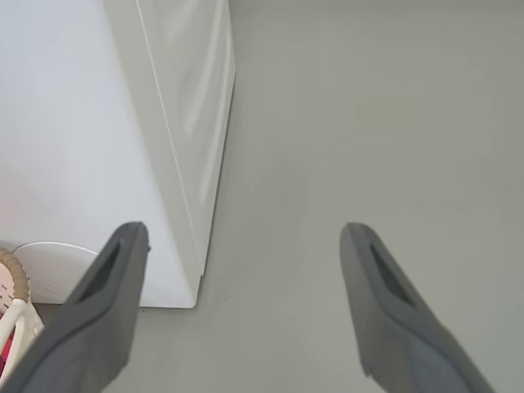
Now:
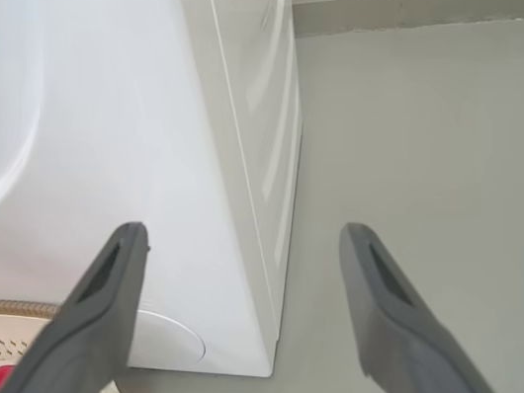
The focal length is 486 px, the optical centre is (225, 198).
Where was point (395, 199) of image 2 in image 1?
[321, 144]
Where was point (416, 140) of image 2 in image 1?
[344, 89]
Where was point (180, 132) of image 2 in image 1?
[88, 52]
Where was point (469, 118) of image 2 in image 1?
[394, 69]
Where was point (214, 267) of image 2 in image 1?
[132, 195]
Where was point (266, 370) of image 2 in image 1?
[190, 302]
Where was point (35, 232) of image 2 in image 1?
out of view
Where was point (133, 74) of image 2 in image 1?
out of view
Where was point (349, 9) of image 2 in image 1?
out of view
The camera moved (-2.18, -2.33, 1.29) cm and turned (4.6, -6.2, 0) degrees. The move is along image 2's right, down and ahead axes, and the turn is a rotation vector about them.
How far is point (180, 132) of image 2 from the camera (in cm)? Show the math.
Match in image 1: (88, 52)
Lens distortion: small
Corrected for the turn = (88, 52) rotated by (-4.6, 6.2, 0) degrees = (145, 97)
Disparity in x = 145 - 180 = -35 px
Pixels from centre = 145 - 225 = -80 px
Depth = (focal length · move right - pixels from centre · move ahead) / disparity = (486 · (-2.18) - (-80) · 1.29) / (-35) = (-1059.48 - (-103.2)) / (-35) = -956.28 / (-35) = 27.3 cm
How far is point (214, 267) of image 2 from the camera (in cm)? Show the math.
Match in image 1: (132, 195)
Lens distortion: small
Corrected for the turn = (132, 195) rotated by (-4.6, 6.2, 0) degrees = (185, 234)
Disparity in y = 234 - 267 = -33 px
Pixels from centre = 234 - 198 = 36 px
Depth = (focal length · move down - pixels from centre · move ahead) / disparity = (486 · (-2.33) - 36 · 1.29) / (-33) = (-1132.38 - 46.44) / (-33) = -1178.82 / (-33) = 35.7 cm
